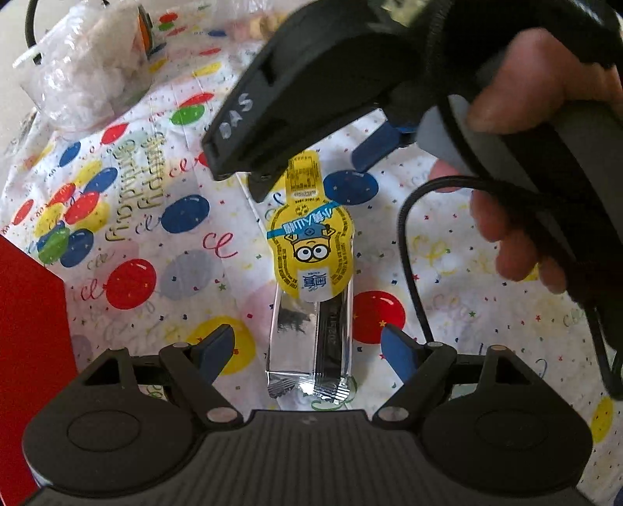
What depth would a depth sensor at the camera report for the balloon tablecloth at (468, 241)?

206 mm

camera to the point at (426, 350) distance pls

97 mm

Need the farther of the silver wrapper at (312, 346) and the point at (503, 399) from the camera.

The silver wrapper at (312, 346)

Which object lies further away from the lens, the point at (470, 249) or the point at (419, 491)?

The point at (470, 249)

In this picture, how far from the camera is the point at (286, 475)?

43 mm

how far the balloon tablecloth at (468, 241) from the point at (503, 399)

176 mm

